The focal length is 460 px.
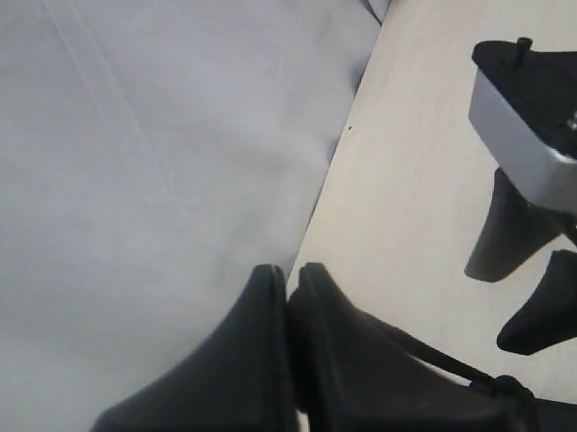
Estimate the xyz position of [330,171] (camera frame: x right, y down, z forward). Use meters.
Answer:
(0.070, -0.074, 0.767)

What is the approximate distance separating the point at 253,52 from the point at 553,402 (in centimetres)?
55.4

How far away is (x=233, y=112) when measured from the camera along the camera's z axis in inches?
25.42

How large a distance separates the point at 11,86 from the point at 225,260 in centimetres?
31.9

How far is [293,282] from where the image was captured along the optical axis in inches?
4.06

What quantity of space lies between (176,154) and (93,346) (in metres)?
0.239

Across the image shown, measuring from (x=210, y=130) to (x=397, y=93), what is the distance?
12.91 inches

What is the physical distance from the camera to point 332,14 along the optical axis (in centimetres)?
80.7

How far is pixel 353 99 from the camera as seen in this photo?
2.738 ft

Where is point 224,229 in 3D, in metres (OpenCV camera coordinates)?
(-0.087, 0.018, 0.633)

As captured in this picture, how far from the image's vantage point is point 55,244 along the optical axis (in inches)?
18.86

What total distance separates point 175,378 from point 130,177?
50.3 centimetres

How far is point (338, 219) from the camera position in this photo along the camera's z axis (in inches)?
27.31

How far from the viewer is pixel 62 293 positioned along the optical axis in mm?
484

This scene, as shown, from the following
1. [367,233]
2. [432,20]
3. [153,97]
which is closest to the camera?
[153,97]

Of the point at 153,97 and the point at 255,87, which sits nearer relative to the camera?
the point at 153,97

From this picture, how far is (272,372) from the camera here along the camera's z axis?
2.71 inches

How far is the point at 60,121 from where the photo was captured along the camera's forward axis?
485 mm

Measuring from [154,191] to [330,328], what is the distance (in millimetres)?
508

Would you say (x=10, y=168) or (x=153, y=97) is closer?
(x=10, y=168)

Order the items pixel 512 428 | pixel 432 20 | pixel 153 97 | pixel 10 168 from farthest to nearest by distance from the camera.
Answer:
pixel 432 20 → pixel 153 97 → pixel 10 168 → pixel 512 428

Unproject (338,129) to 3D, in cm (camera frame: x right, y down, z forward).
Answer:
(8.9, -15.3, 80.9)

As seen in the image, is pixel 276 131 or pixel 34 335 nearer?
pixel 34 335
